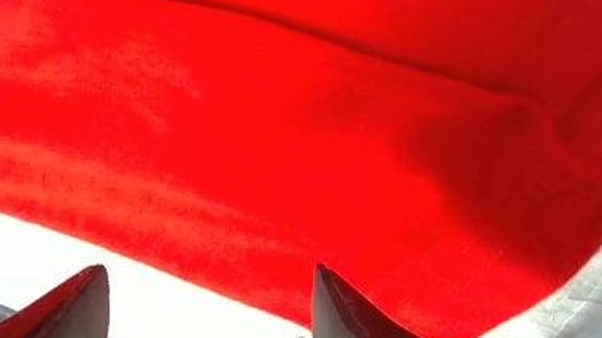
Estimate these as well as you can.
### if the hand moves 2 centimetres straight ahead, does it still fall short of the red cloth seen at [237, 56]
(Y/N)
Y.

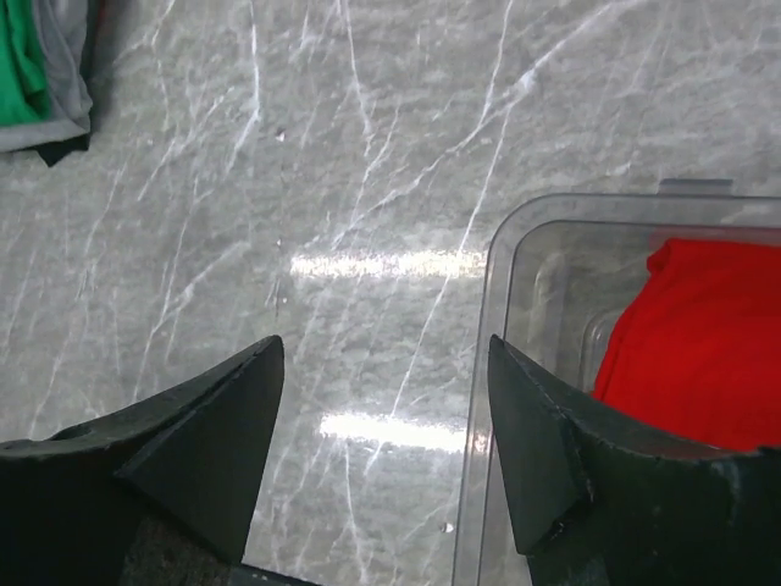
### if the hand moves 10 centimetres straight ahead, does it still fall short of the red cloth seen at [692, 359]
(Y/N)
N.

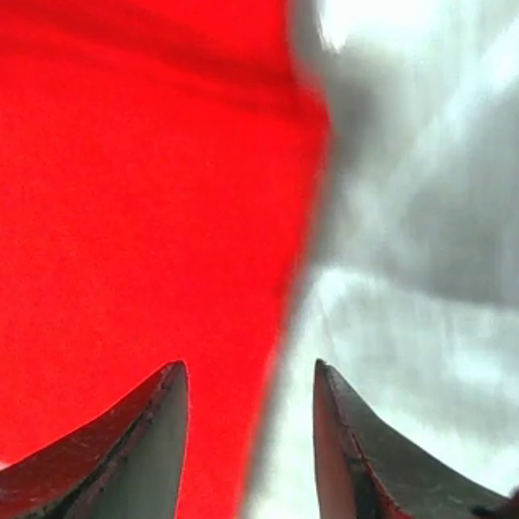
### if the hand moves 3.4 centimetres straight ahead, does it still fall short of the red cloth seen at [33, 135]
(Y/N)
Y.

